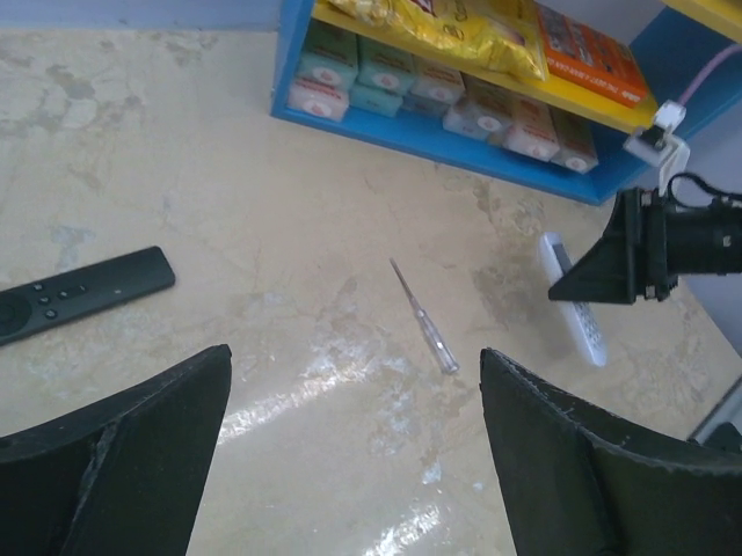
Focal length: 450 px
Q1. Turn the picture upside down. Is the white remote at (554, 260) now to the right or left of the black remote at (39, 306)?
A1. left

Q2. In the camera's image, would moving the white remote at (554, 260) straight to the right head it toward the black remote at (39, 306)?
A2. no

